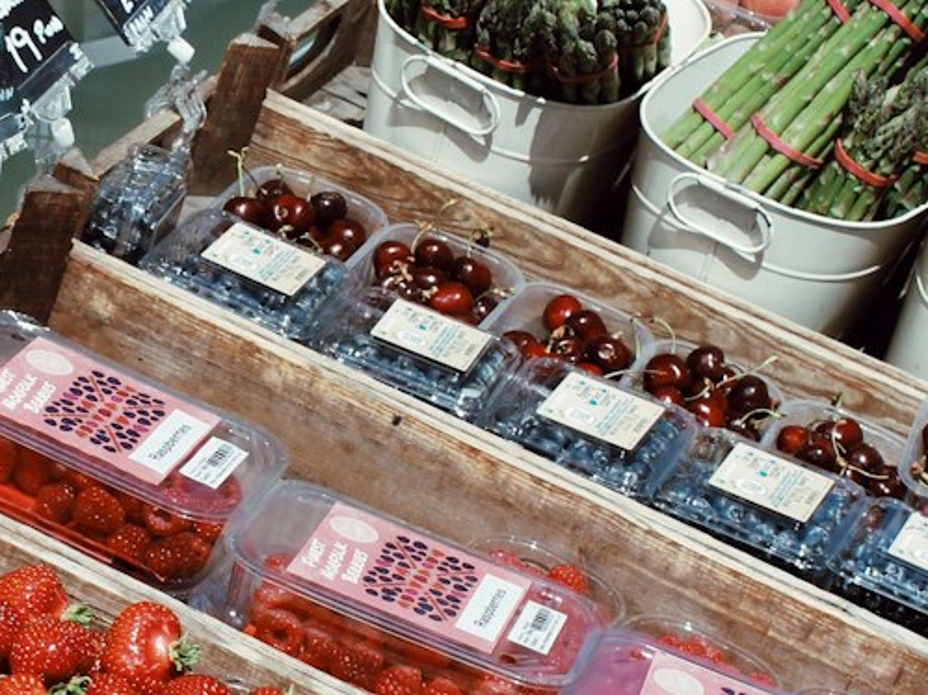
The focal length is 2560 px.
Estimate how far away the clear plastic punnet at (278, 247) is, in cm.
310.4
